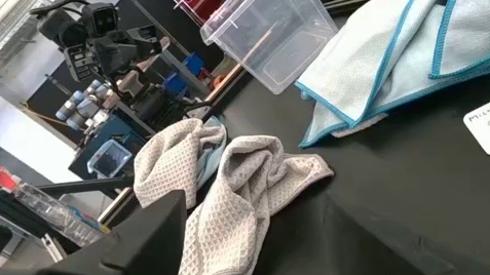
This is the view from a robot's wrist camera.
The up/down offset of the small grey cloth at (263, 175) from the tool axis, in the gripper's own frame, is 106 millimetres down.
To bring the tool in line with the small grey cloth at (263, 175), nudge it right.
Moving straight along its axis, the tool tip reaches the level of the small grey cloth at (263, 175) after 239 millimetres.
